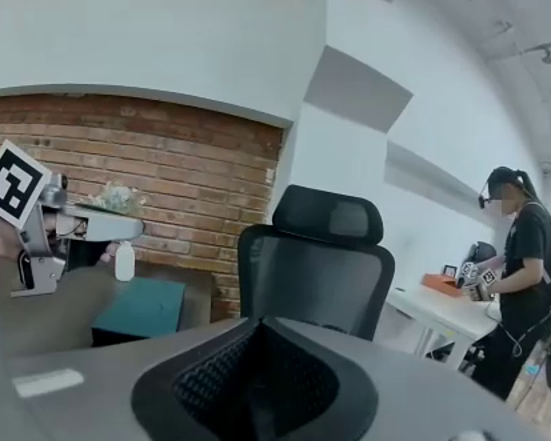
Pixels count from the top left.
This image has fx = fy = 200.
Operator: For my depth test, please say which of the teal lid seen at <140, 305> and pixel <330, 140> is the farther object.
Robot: Pixel <330, 140> lies farther out.
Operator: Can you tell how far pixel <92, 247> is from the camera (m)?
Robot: It's about 0.205 m away.
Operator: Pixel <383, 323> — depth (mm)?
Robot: Roughly 1188 mm from the viewpoint.
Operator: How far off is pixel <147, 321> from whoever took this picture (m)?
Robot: The camera is 0.314 m from pixel <147, 321>.
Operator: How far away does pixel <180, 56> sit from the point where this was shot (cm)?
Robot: It's about 55.9 cm away.
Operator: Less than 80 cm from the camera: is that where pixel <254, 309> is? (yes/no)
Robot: yes
